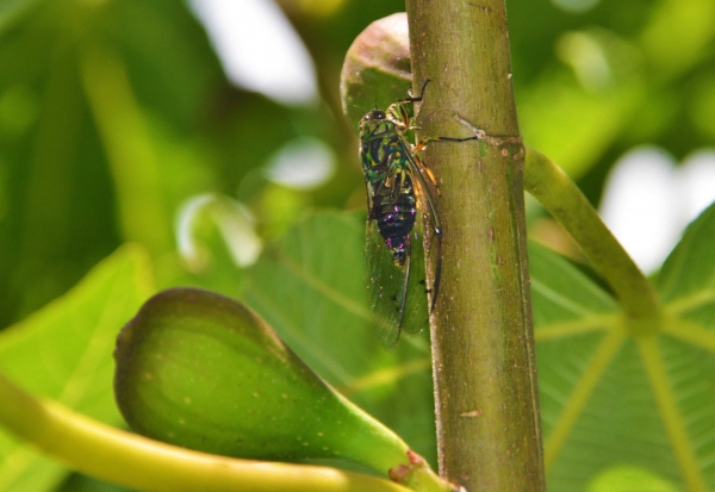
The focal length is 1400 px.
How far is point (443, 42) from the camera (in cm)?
19.9
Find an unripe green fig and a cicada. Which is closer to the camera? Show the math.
Unripe green fig: at (236, 388), depth: about 20.6 cm
Cicada: at (400, 219), depth: about 25.1 cm
Comparison: 20.6 < 25.1
Closer to the camera: unripe green fig
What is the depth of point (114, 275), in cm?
28.2
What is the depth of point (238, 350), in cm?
20.6
